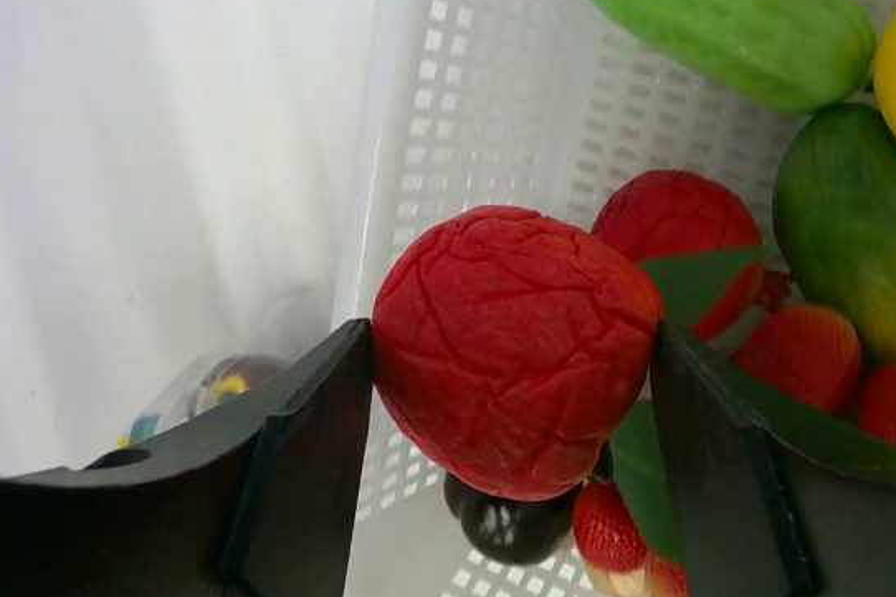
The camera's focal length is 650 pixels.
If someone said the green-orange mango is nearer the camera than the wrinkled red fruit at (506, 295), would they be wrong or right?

Wrong

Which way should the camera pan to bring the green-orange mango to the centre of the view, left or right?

Right

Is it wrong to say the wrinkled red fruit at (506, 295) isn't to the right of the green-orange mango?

No

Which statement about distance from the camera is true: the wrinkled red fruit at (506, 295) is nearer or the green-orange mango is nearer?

The wrinkled red fruit is nearer

